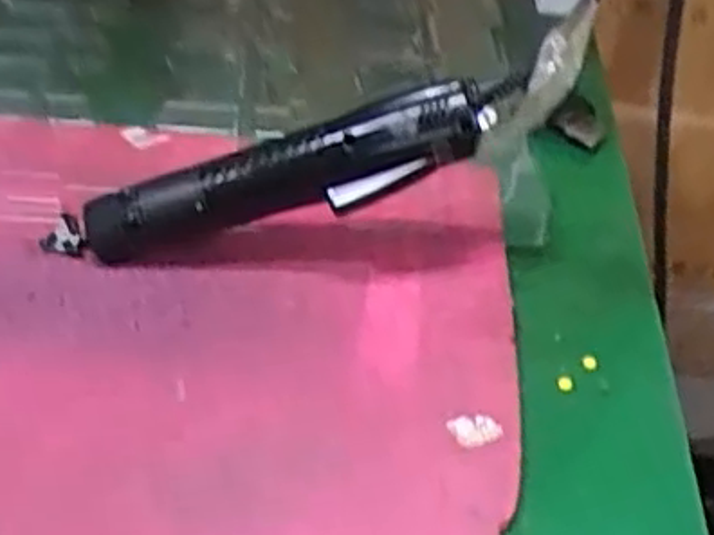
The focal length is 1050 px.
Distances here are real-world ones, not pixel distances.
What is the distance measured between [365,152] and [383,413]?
123 millimetres

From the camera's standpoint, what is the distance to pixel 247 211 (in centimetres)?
52.1

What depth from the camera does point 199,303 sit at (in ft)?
1.70

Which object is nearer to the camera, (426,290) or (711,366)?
(426,290)

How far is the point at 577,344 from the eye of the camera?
0.53m

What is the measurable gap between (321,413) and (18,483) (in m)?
0.13

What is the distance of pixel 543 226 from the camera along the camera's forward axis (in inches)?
22.84

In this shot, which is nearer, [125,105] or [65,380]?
[65,380]

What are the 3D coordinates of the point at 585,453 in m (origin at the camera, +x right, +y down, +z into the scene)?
(0.106, 0.086, 0.486)

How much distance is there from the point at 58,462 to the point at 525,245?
0.27 m

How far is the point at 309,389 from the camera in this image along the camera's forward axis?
18.79 inches

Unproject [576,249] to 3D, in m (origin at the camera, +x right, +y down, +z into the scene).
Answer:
(0.120, -0.010, 0.576)

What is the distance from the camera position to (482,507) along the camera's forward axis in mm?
435

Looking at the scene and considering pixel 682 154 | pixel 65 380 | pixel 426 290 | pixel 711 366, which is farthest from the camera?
pixel 711 366

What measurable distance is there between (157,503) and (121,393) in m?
0.06

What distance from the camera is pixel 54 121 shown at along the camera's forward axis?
610mm

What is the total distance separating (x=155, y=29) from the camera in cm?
69.3

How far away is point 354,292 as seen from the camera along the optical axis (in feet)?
1.74

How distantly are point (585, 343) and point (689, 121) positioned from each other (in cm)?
81.6

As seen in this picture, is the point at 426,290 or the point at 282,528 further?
the point at 426,290

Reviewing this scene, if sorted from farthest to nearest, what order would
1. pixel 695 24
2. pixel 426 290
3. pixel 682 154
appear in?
pixel 682 154
pixel 695 24
pixel 426 290

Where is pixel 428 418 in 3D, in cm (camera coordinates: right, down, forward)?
(3.2, 6.8, 47.3)

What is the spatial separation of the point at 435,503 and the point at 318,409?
0.07 metres
